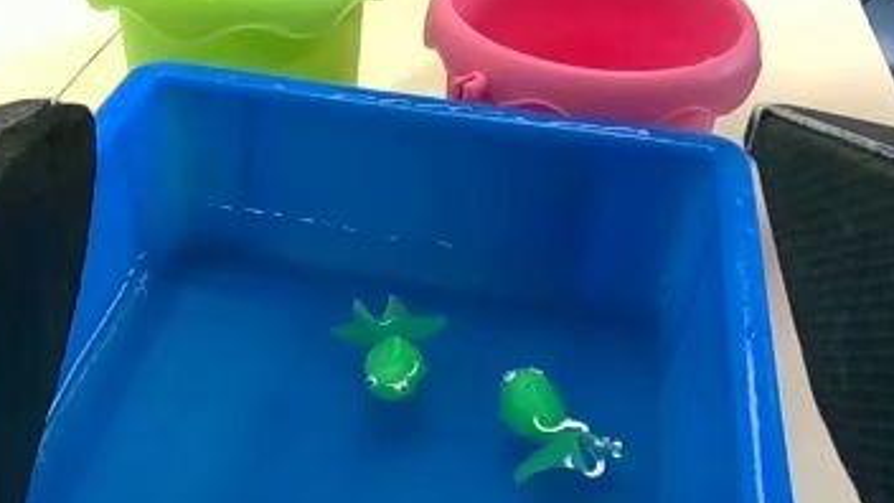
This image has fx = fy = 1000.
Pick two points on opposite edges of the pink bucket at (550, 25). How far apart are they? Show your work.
Physical size ≈ 10.7 cm
Endpoints: (430, 10), (758, 51)
Apparent size = sqrt((758 - 430)^2 + (51 - 10)^2) = 331 px
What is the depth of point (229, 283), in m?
0.34
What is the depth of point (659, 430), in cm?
28.2
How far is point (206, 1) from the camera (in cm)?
34.4
